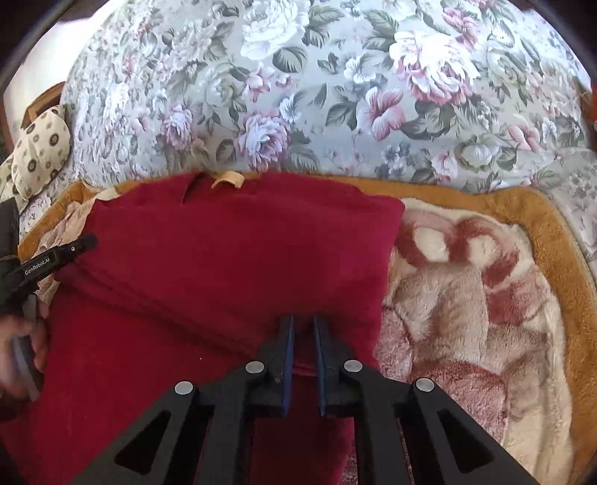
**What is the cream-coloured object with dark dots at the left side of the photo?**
A cushion or pillow

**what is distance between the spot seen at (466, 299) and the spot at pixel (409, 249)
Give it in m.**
approx 0.058m

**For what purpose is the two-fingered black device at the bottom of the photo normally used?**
Grasping and holding objects

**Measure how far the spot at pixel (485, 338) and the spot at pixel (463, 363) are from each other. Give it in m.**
approx 0.027m

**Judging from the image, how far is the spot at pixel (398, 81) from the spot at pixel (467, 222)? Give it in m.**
About 0.180m, straight-line.

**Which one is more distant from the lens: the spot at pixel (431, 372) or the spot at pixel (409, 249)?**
The spot at pixel (409, 249), it's more distant.

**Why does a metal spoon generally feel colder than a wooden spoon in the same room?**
Metal conducts heat away from the hand faster than wood does.

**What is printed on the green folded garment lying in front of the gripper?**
The folded garment is actually dark red, and it appears plain, with no print visible.

